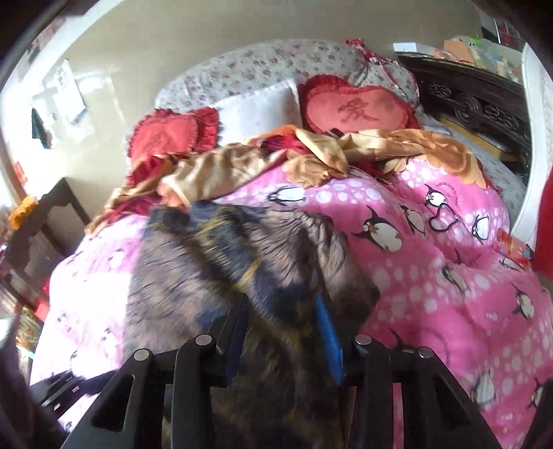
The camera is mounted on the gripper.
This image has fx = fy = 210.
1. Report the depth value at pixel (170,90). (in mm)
Approximately 623mm.
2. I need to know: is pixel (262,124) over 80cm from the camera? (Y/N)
N.
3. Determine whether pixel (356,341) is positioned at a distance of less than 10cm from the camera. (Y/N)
Y.
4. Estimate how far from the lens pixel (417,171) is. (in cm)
Approximately 32.1cm.
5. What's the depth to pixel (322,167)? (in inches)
Approximately 11.2in.
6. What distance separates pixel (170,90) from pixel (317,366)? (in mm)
Approximately 994mm.
